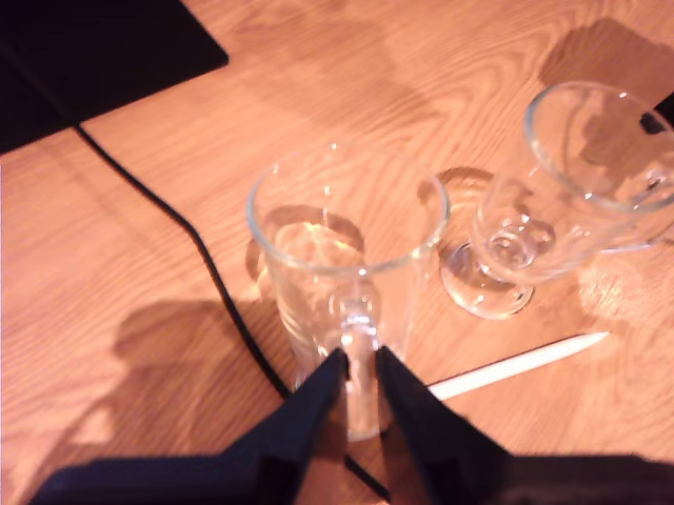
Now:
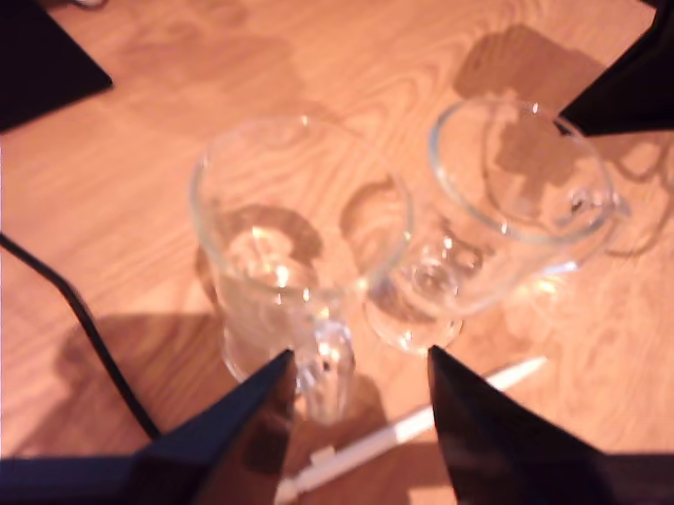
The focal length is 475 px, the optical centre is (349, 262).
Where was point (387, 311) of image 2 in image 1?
[460, 278]
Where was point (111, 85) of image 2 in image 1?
[227, 61]
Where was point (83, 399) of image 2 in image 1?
[204, 324]
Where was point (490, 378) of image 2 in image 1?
[550, 347]
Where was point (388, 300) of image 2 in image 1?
[463, 267]
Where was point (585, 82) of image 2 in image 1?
[669, 77]
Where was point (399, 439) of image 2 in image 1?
[467, 387]
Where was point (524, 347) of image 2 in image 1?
[590, 322]
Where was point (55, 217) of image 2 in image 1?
[181, 173]
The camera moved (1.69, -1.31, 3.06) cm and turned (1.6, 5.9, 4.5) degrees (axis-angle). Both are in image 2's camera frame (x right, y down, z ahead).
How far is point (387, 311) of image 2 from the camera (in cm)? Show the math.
In image 1: (460, 278)
Lens distortion: small
Without the rotation = (460, 278) rotated by (-1.6, -5.9, -4.5) degrees = (411, 284)
Parallax in y = 284 - 311 = -27 px
Pixels from centre = 284 - 262 = 22 px
Depth = (focal length * move down - pixels from centre * move ahead) / parallax = (475 * (-1.31) - 22 * 3.06) / (-27) = (-622.25 - 67.32) / (-27) = -689.57 / (-27) = 25.5 cm
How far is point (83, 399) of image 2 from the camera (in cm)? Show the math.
In image 1: (204, 324)
Lens distortion: small
Without the rotation = (204, 324) rotated by (-1.6, -5.9, -4.5) degrees = (154, 354)
Parallax in x = 154 - 83 = 71 px
Pixels from centre = 154 - 349 = -195 px
Depth = (focal length * move right - pixels from centre * move ahead) / parallax = (475 * 1.69 - (-195) * 3.06) / 71 = (802.75 - (-596.7)) / 71 = 1399.45 / 71 = 19.7 cm
